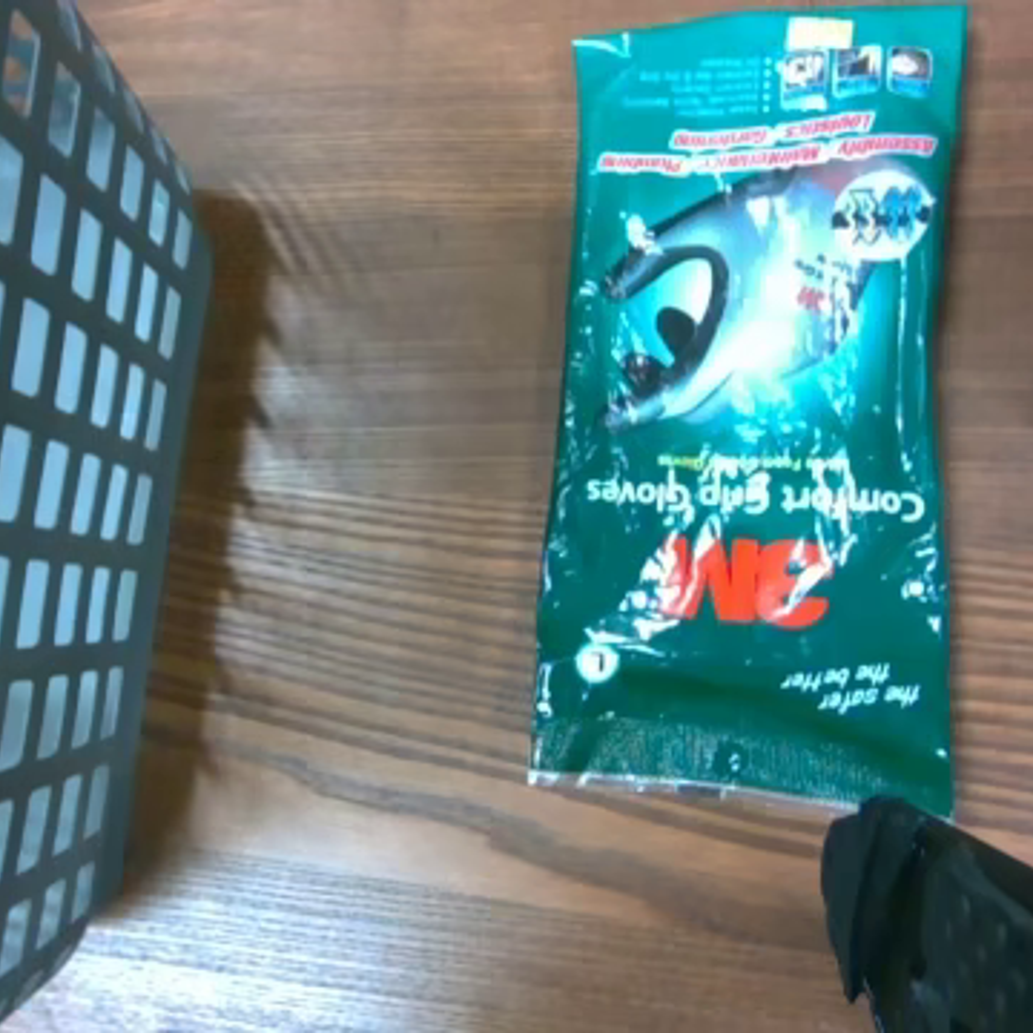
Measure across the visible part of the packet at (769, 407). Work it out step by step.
True size ≈ 12.6 cm
Edges: (563, 404), (930, 410)
Size in pixels = sqrt((930 - 563)^2 + (410 - 404)^2) = 367 px
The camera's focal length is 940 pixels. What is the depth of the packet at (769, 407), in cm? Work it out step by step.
Distance = focal length * true size / size in pixels = 940 * 12.6 / 367 = 32.3 cm
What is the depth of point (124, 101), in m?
0.311
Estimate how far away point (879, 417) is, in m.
0.322
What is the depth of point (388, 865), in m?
0.367
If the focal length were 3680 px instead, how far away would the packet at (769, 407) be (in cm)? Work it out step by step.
Distance = focal length * true size / size in pixels = 3680 * 12.6 / 367 = 126.3 cm
